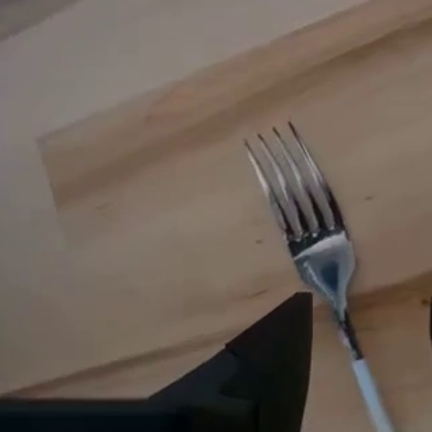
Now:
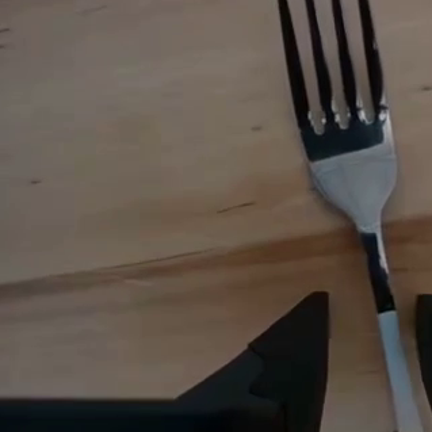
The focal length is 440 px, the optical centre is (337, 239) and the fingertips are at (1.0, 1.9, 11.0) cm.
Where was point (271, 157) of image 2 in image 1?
[270, 260]
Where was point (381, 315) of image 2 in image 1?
[355, 364]
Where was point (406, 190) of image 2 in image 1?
[367, 270]
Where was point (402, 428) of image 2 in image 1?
out of view
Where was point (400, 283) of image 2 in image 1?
[367, 340]
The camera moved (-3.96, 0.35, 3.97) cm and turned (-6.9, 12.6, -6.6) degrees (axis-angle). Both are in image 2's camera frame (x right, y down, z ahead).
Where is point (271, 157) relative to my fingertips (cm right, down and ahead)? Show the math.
In image 1: (270, 260)
Lens distortion: small
Without the rotation = (270, 260) rotated by (6.9, -12.6, 6.6) degrees = (167, 192)
Shift in x = 167 − 271 = -104 px
Pixels from centre = 167 − 337 = -170 px
Depth = (focal length × move right − pixels from centre × move ahead) ÷ shift = (440 × (-3.96) − (-170) × 3.97) ÷ (-104) = (-1742.4 − (-674.9)) ÷ (-104) = -1067.5 ÷ (-104) = 10.3 cm
Right of the camera = (x − centre x) × depth ÷ focal length = (271 − 337) × 10.3 ÷ 440 = -1.5 cm
Down from the camera = (y − centre y) × depth ÷ focal length = (157 − 239) × 10.3 ÷ 440 = -1.9 cm
From the fingertips = (right, down, depth) − fingertips = (-1.5, -1.9, 10.3) − (1.0, 1.9, 11.0) = (-2.5, -3.8, -0.7) cm
Between the fingers? no
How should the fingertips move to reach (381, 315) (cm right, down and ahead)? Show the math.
In image 1: (355, 364)
Lens distortion: small
Without the rotation = (355, 364) rotated by (6.9, -12.6, 6.6) degrees = (247, 306)
Shift in x = 247 − 381 = -134 px
Pixels from centre = 247 − 337 = -90 px
Depth = (focal length × move right − pixels from centre × move ahead) ÷ shift = (440 × (-3.96) − (-90) × 3.97) ÷ (-134) = (-1742.4 − (-357.3)) ÷ (-134) = -1385.1 ÷ (-134) = 10.3 cm
Right of the camera = (x − centre x) × depth ÷ focal length = (381 − 337) × 10.3 ÷ 440 = 1.0 cm
Down from the camera = (y − centre y) × depth ÷ focal length = (315 − 239) × 10.3 ÷ 440 = 1.8 cm
From the fingertips = (right, down, depth) − fingertips = (1.0, 1.8, 10.3) − (1.0, 1.9, 11.0) = (0.0, -0.1, -0.7) cm
Between the fingers? yes
